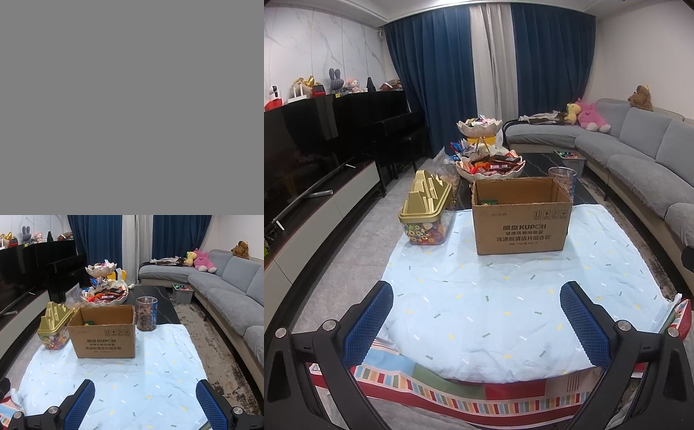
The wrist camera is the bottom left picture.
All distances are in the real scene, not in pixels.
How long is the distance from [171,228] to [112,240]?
46.02 inches

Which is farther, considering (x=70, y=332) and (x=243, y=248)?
(x=243, y=248)

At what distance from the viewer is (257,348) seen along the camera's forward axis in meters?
0.589

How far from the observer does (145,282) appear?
213.1 cm

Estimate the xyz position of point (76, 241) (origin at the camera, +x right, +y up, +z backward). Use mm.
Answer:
(-1202, 1731, -2502)

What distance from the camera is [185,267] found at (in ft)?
7.266

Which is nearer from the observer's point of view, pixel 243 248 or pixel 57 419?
pixel 57 419

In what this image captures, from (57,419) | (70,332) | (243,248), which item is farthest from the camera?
(243,248)

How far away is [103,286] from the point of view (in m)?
1.171

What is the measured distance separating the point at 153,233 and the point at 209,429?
2.966 metres

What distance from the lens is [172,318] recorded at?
772 millimetres

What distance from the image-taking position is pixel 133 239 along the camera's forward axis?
2408mm

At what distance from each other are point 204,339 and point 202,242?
230.5 cm

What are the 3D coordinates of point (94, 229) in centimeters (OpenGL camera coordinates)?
(-77.3, 184.6, -230.4)

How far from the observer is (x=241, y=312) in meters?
0.820

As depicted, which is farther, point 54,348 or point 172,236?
point 172,236

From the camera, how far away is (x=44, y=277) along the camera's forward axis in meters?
1.663

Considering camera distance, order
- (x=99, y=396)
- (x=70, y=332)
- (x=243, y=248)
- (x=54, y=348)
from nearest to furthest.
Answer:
(x=99, y=396) < (x=70, y=332) < (x=54, y=348) < (x=243, y=248)

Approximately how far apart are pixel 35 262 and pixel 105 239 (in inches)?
55.00

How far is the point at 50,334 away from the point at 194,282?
1727 mm

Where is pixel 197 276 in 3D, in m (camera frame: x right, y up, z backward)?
(0.885, 0.672, -1.764)

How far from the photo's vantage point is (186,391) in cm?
37.3

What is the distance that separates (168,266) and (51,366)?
215.5cm
